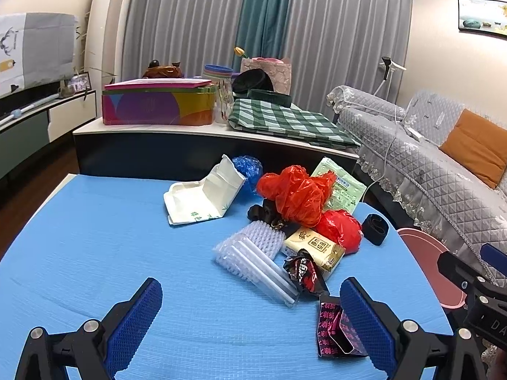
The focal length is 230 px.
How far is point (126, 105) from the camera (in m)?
0.35
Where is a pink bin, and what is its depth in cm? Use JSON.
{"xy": [425, 247], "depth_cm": 46.6}
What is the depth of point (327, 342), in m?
0.20
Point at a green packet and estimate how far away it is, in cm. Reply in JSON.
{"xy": [347, 190], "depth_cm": 37.4}
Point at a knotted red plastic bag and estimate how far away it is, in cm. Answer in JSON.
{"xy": [299, 194], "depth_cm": 27.7}
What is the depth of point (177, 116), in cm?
37.4
